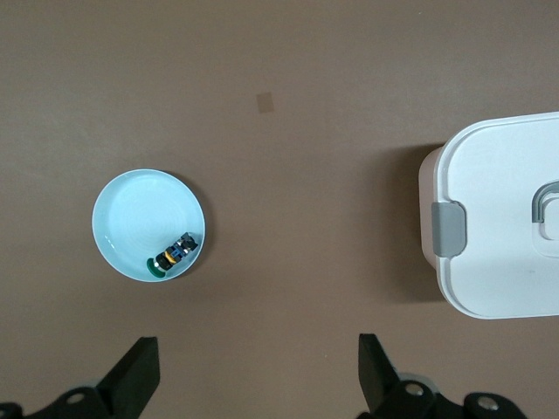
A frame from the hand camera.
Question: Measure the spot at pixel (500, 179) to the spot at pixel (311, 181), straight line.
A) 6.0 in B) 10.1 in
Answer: B

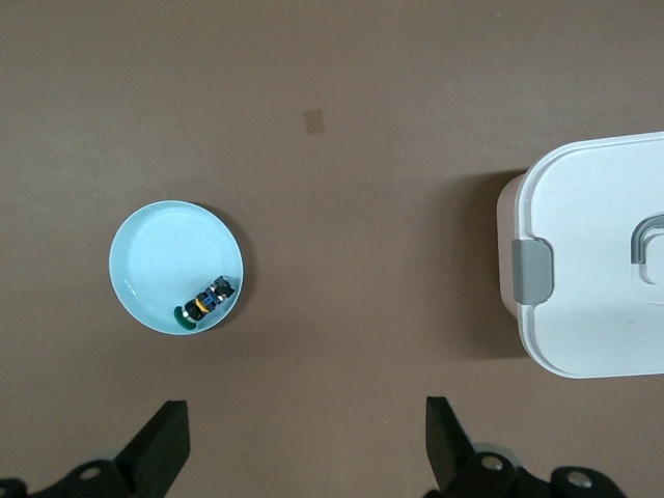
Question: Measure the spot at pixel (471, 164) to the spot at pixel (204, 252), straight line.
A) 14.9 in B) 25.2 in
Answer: A

